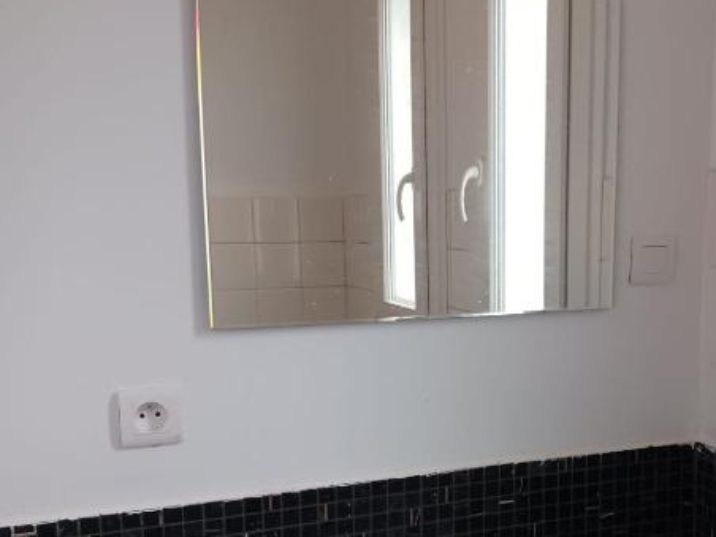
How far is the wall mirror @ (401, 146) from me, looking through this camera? 6.5 ft.
